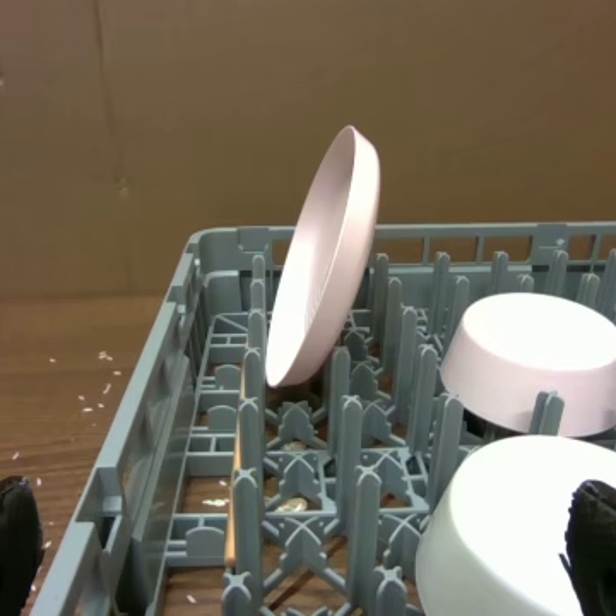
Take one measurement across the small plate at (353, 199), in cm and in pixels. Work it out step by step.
Real size ≈ 15.4 cm
Edge pixels: (290, 384), (362, 138)
Apparent size = √((362 - 290)² + (384 - 138)²) = 256 px
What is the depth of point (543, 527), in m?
0.20
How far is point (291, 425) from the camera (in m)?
0.38
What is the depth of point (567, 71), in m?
0.56
